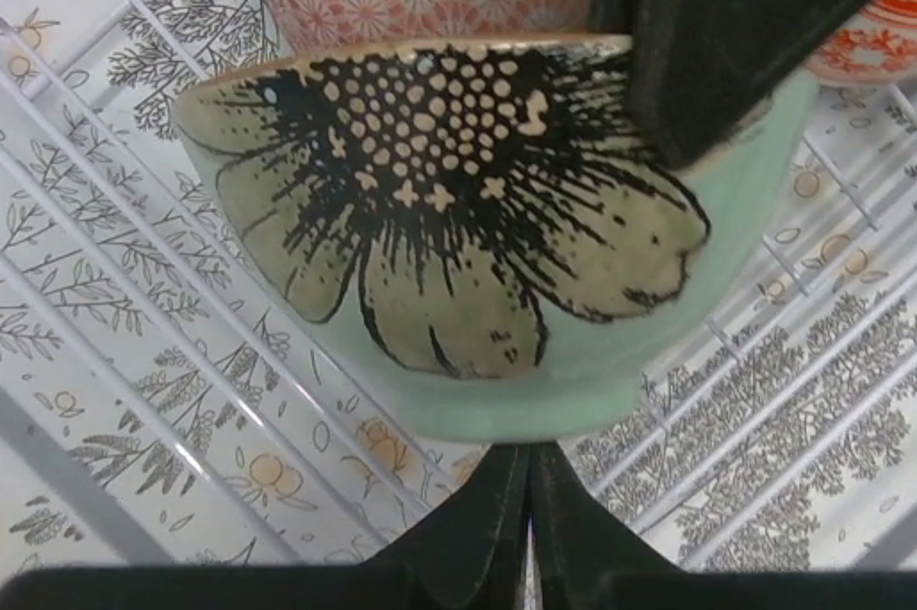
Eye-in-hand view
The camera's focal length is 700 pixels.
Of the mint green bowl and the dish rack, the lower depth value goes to the mint green bowl.
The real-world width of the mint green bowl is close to 8 centimetres.
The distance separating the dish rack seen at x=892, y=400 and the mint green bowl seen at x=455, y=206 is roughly 20 centimetres.
